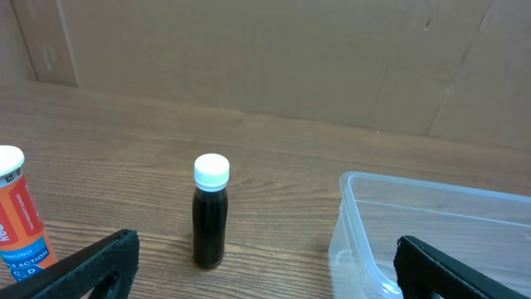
Q1. How far does the TCP still need to travel forward to reach the level of the orange tube?
A1. 2.4 in

Q2. how far do the fingers have to go forward to get to the white cap at <211, 166>
A2. 5.0 in

Q3. Left or right of the gripper: the white cap at <211, 166>?
A3. left

Q4. I'm aiming for the orange tube: left or right from here?
A4. left

